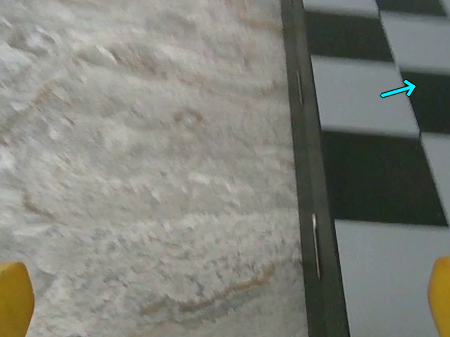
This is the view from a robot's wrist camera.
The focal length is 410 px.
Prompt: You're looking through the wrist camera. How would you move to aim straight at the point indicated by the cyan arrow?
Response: Right: 7.7 centimeters, up: 1.4 centimeters.

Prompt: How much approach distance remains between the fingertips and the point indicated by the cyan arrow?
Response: 9.3 centimeters.

